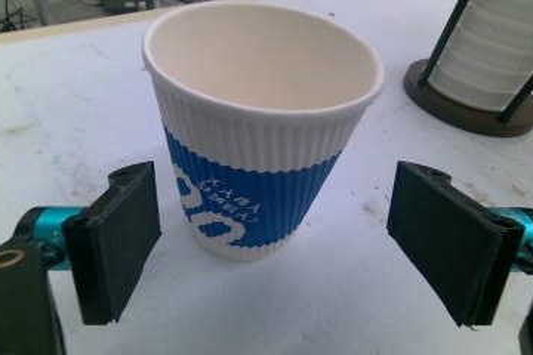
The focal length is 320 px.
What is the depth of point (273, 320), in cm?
13.5
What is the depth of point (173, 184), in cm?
18.2
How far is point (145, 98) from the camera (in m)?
0.24
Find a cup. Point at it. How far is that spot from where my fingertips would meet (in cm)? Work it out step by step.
Where the fingertips would meet: at (273, 198), depth ≈ 11.4 cm
Cup: at (265, 76), depth ≈ 14.5 cm
Forward = object depth - fingertip depth = 14.5 - 11.4 = 3.1 cm
Right of the fingertips ≈ -0.1 cm
Down from the fingertips ≈ -5.3 cm
Straight-line distance = √(forward² + right² + down²) = √(3.1² + (-0.1)² + (-5.3)²) = 6.1 cm
